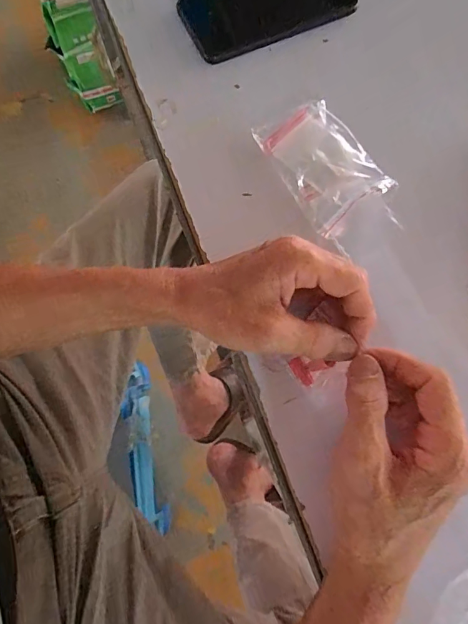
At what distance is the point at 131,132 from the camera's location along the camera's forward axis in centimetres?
126.2

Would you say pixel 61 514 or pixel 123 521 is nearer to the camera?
pixel 61 514

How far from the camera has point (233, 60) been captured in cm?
37.4

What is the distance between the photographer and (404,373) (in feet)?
0.866

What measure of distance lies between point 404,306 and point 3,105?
1.408 metres

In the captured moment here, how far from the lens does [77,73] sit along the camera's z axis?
1141 mm

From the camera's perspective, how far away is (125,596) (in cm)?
41.3

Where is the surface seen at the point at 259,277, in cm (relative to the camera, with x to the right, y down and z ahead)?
(1.5, -2.1, 25.8)

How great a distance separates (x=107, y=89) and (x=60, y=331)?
1083mm

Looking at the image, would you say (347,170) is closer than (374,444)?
No

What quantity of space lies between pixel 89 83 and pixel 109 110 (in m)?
0.094

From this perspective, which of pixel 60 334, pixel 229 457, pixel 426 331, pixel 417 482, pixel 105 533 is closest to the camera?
pixel 417 482

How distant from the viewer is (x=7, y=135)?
4.372 ft

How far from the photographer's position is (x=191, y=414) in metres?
0.779

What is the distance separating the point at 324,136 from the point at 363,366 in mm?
204

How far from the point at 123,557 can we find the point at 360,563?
27.2 cm

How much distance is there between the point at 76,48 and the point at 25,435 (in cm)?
112.2

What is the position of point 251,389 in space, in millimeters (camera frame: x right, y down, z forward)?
(12, 56, 320)

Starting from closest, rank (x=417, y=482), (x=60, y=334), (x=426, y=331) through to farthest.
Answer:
(x=417, y=482), (x=60, y=334), (x=426, y=331)

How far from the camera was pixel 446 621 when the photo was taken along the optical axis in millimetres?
259

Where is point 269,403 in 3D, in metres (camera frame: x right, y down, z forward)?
(0.027, 0.069, 0.337)

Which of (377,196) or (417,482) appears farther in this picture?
(377,196)

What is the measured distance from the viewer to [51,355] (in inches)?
17.22
